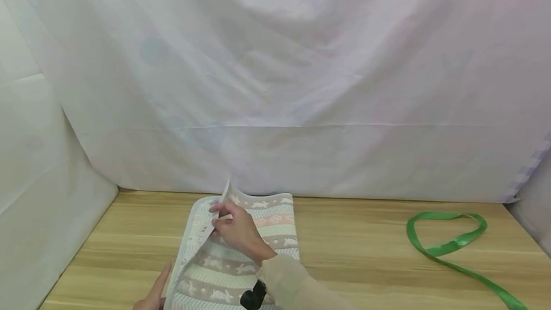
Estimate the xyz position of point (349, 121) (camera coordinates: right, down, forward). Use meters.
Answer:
(0.158, -0.081, 0.588)

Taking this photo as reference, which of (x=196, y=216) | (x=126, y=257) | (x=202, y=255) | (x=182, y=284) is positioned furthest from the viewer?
(x=196, y=216)

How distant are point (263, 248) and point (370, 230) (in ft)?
0.990

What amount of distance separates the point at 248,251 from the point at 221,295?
0.135 metres

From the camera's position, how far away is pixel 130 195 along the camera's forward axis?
67.9 centimetres

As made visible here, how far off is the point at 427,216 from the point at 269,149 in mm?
411

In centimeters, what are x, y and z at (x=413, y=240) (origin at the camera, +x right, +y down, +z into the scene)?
(29.6, 20.6, 60.0)

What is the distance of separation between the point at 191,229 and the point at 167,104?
0.327 metres

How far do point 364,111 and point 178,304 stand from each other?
21.26 inches

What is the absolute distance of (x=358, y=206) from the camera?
0.689 meters

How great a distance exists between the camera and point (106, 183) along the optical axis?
2.097 feet

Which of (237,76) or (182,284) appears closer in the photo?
(182,284)

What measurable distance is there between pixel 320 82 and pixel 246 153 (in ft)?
0.797

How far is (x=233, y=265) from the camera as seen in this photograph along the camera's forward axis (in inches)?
20.74

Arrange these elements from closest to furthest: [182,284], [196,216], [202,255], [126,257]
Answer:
[182,284] → [202,255] → [126,257] → [196,216]

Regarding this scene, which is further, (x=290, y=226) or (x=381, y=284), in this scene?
(x=290, y=226)

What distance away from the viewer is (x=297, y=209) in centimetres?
67.8

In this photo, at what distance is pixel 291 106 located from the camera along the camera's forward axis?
57.1 cm

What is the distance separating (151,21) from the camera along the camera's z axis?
0.453 meters

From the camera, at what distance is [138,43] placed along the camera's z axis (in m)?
0.471

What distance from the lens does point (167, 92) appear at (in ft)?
1.767

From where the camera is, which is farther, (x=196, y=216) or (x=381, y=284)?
(x=196, y=216)

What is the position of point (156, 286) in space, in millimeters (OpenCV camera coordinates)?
(-190, 236, 397)
